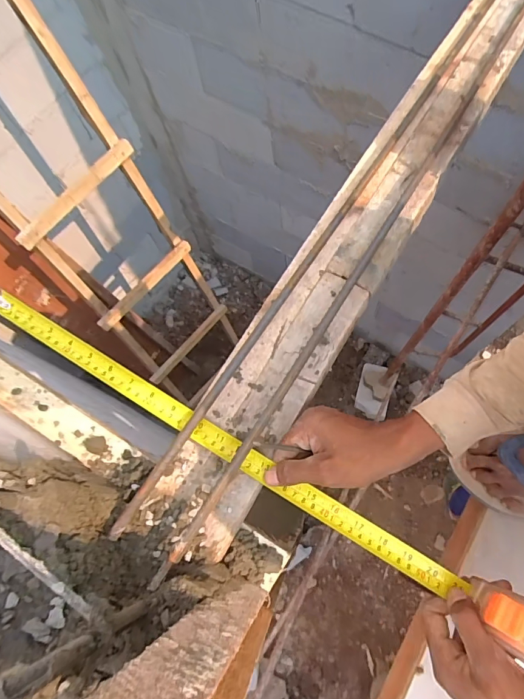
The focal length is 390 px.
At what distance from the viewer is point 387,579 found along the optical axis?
75.23 inches

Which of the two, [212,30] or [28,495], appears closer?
[28,495]

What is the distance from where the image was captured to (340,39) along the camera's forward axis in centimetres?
105.7

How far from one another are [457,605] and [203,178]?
6.657 ft

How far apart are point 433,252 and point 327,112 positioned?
22.25 inches

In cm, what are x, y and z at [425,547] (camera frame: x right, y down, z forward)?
(91.0, 108.8, 195.0)

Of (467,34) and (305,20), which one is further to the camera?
(305,20)

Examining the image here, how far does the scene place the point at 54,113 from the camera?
1641 mm

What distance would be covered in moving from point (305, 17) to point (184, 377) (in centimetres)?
172.8

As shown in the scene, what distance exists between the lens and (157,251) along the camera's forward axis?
88.35 inches

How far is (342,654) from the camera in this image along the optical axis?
5.776 feet

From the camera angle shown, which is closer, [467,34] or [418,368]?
[467,34]

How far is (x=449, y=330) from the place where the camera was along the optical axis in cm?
186.6

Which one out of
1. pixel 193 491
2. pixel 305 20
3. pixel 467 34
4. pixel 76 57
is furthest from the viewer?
pixel 76 57

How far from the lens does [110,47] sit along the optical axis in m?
1.631

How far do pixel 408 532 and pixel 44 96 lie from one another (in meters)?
2.472

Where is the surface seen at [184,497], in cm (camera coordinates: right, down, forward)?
(-6.6, 14.1, 37.5)

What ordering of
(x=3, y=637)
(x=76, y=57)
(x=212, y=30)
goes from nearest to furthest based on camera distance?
(x=3, y=637) < (x=212, y=30) < (x=76, y=57)

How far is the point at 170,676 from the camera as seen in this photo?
17.2 cm

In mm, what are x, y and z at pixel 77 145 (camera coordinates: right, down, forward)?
(-684, -783, 1744)

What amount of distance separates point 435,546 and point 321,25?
2.236m

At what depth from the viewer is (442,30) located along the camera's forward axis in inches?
36.10

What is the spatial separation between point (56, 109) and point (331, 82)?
1.025 m
